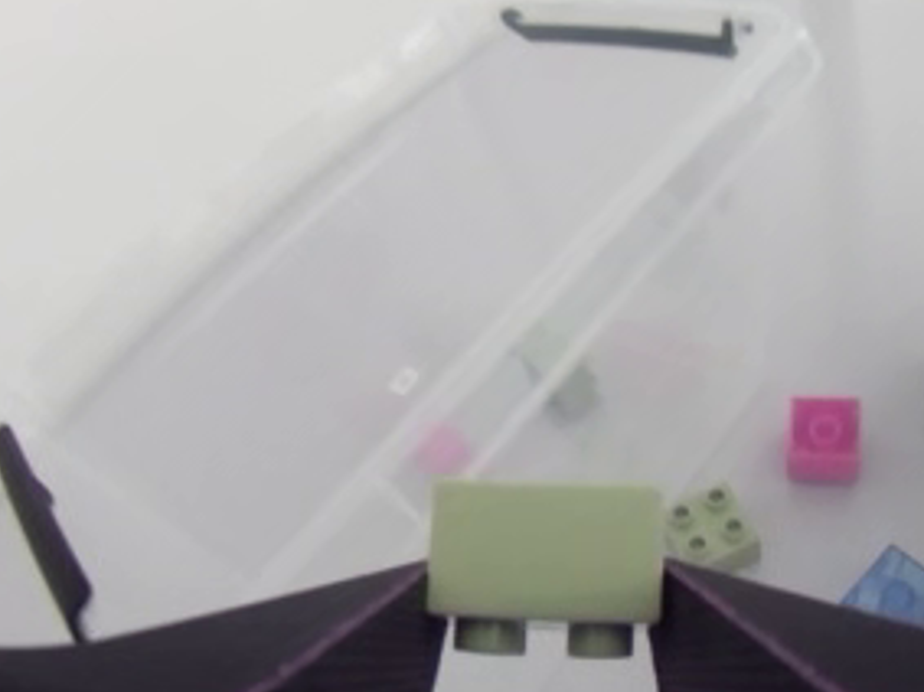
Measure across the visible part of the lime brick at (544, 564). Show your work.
Actual size ≈ 1.9 cm
Opposite edges: (543, 621), (547, 483)
Size in pixels = √((547 − 543)² + (621 − 483)²) = 138 px
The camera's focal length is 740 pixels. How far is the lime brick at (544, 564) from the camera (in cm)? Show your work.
Distance = focal length × actual size / size in pixels = 740 × 1.9 / 138 = 10.2 cm
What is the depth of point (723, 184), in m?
0.198
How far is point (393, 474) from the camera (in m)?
0.143
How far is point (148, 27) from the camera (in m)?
0.462
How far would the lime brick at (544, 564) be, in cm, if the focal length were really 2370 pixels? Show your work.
Distance = focal length × actual size / size in pixels = 2370 × 1.9 / 138 = 32.6 cm
